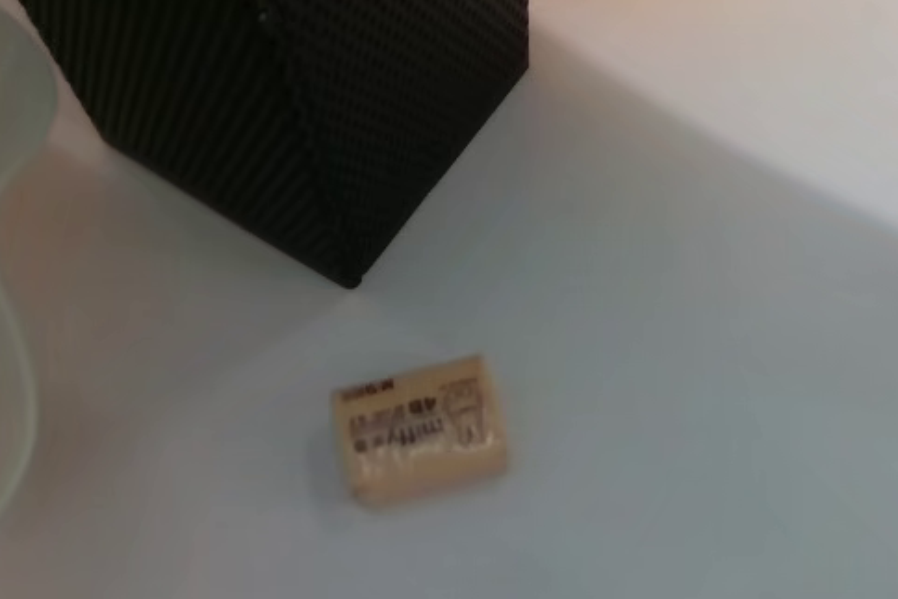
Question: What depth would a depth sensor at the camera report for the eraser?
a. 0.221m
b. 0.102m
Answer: a

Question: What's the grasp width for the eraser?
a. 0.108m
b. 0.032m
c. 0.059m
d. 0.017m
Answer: b

